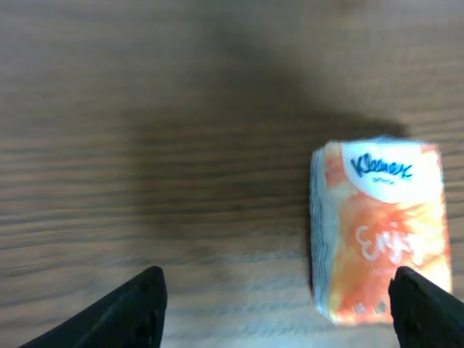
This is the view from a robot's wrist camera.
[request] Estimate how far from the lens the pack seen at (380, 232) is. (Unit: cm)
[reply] 12.4
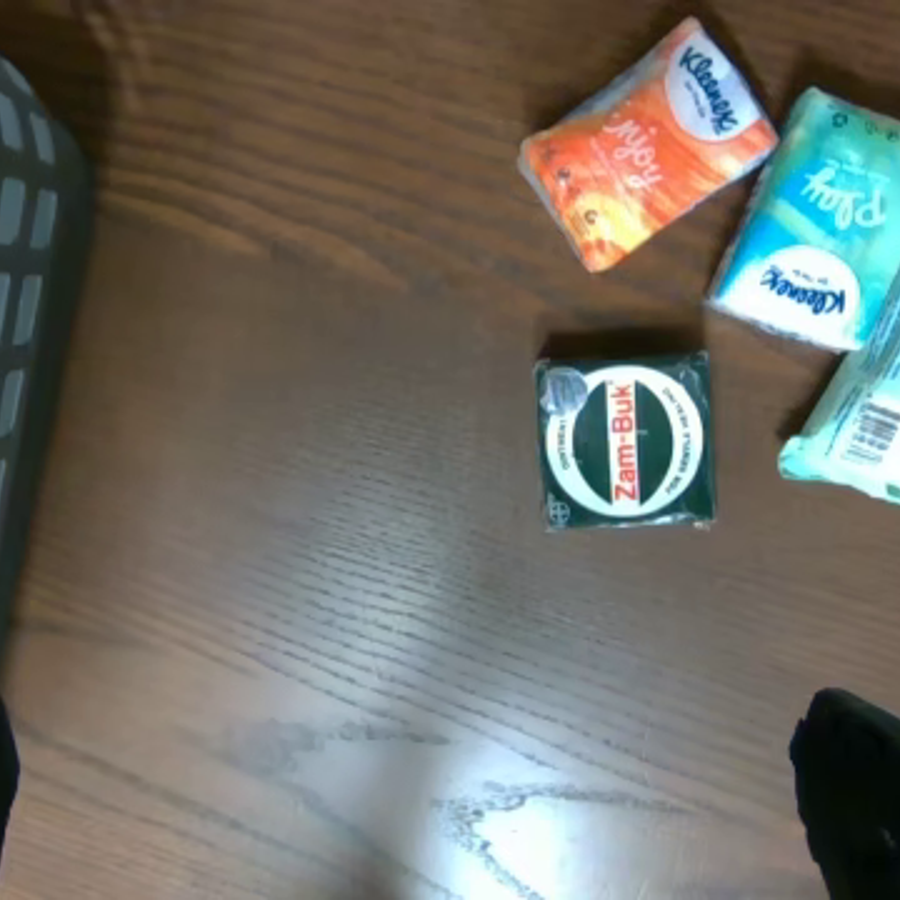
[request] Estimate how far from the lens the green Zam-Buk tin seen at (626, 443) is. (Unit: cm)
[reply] 29.5
